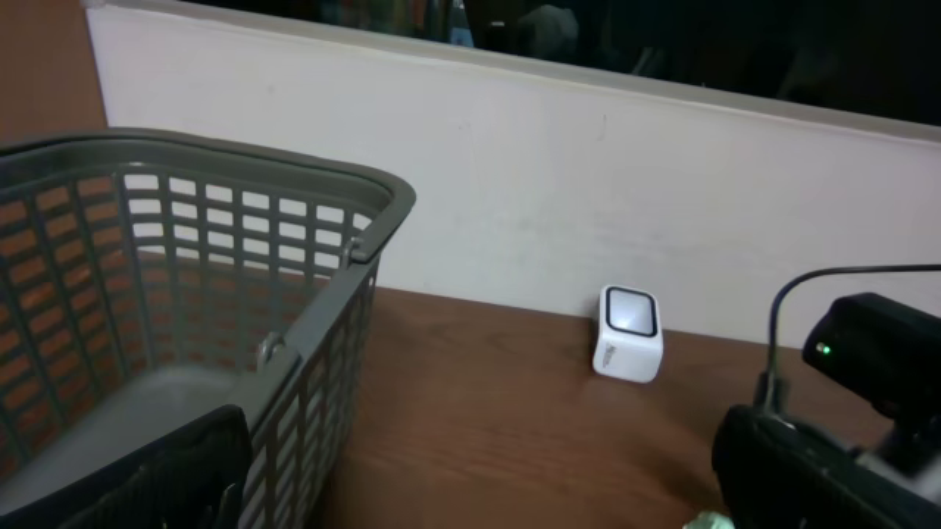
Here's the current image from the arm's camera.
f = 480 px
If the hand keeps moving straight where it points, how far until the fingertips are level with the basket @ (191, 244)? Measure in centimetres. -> Approximately 34 cm
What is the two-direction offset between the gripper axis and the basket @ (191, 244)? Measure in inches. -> Left by 11 in and down by 4 in
